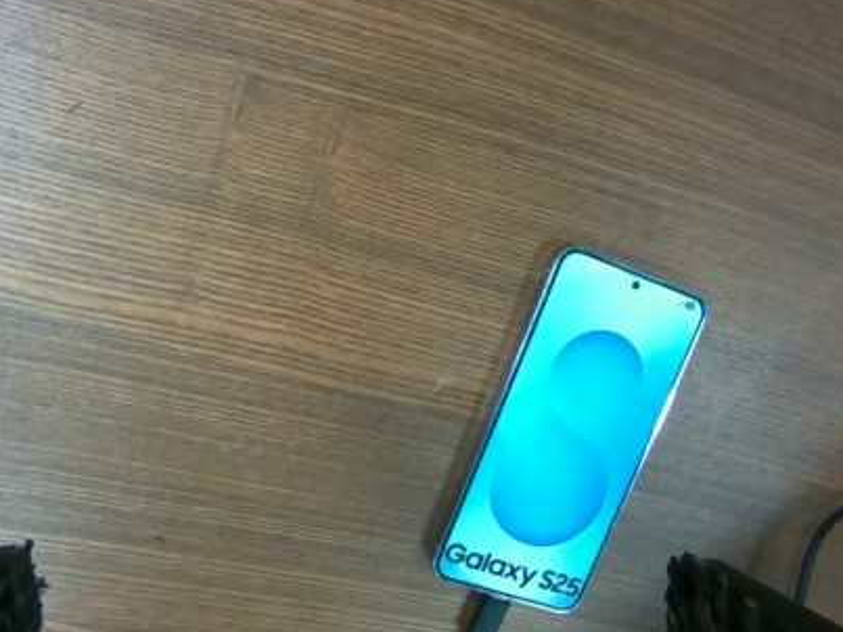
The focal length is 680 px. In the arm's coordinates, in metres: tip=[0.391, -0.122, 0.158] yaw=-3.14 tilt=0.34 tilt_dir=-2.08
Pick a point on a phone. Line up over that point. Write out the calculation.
Phone: at (613, 325)
Where the gripper would land: (289, 364)
Error right in the image ~ 0.129 m
Error up in the image ~ 0.015 m
Image right, in the arm's axes = (cos(yaw), sin(yaw)) = (cos(-3.14), sin(-3.14)) = (-1.000, -0.002)
Image up, in the arm's axes = (-sin(yaw), cos(yaw)) = (0.002, -1.000)
Move = error right * image right + error up * image up = 0.129 * (-1.000, -0.002) + 0.015 * (0.002, -1.000) = (-0.129, -0.015) m
New position = tip + move = (0.391, -0.122) + (-0.129, -0.015) = (0.262, -0.137) m
Length of the move = sqrt((-0.129)**2 + (-0.015)**2) = 0.130 m
Lined up before the move (within 0.02 m)? 0.130 >= 0.02, so no
